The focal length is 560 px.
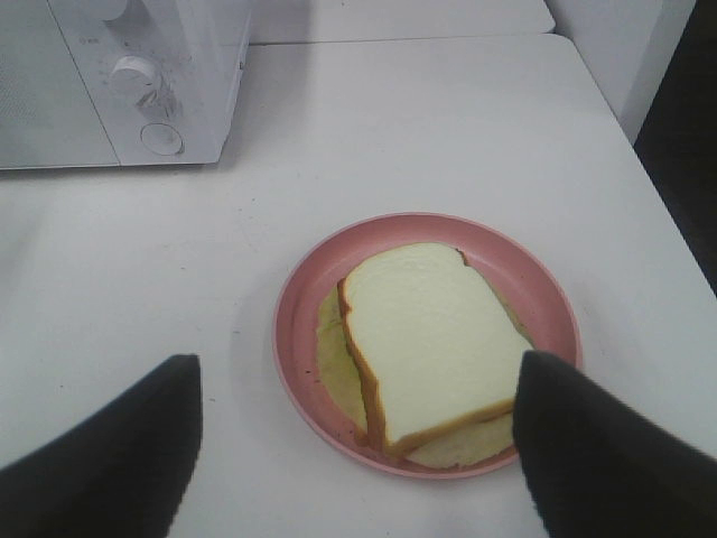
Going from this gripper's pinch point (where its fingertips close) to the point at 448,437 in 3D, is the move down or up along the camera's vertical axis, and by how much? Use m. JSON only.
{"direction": "down", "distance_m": 0.084}

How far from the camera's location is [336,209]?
50.4 centimetres

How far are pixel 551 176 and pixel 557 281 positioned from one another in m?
0.156

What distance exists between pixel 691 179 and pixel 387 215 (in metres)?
1.309

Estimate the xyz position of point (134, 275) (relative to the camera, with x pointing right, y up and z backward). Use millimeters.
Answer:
(-182, -23, -459)

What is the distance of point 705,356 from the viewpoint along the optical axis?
39.8 centimetres

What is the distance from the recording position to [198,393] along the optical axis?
116 mm

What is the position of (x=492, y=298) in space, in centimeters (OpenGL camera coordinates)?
(9.0, -3.5, -37.6)

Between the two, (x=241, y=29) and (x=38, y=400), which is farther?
(x=241, y=29)

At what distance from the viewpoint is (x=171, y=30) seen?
1.406 feet

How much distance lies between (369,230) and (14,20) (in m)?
0.309

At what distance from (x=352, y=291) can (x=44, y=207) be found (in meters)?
0.320

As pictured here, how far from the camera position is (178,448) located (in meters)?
0.104

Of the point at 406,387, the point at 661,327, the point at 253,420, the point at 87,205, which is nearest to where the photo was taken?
the point at 406,387

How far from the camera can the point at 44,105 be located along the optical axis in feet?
1.564

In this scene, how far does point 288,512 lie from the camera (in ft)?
1.094

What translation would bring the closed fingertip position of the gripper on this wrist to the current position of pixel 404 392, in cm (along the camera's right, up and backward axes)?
(2.8, -5.5, -21.0)

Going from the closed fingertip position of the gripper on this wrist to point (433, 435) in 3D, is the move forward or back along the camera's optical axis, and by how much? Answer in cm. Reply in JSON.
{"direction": "forward", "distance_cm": 20.0}

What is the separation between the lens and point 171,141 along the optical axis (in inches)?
19.94

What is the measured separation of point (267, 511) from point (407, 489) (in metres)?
0.084

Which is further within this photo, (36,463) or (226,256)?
(226,256)

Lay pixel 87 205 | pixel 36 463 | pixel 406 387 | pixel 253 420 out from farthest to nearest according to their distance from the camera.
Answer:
1. pixel 87 205
2. pixel 253 420
3. pixel 406 387
4. pixel 36 463

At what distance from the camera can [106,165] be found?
0.526 metres

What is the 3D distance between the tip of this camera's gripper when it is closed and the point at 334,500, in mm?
248

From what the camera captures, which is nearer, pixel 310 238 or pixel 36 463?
pixel 36 463

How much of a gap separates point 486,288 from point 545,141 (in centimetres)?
24.4

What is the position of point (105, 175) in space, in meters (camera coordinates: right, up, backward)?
(-0.243, 0.069, -0.544)
